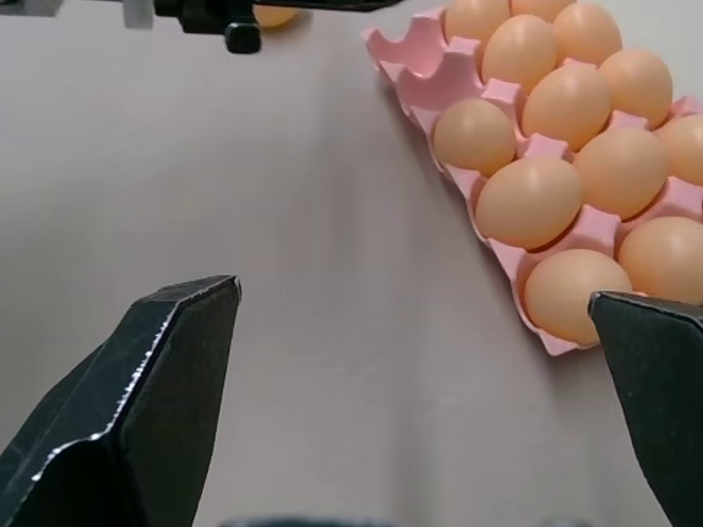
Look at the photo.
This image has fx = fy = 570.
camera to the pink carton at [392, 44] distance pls Looks like 34.2 centimeters.
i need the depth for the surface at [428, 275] Depth: 27.6 centimeters.
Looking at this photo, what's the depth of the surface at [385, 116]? Estimated at 35.0 centimeters.
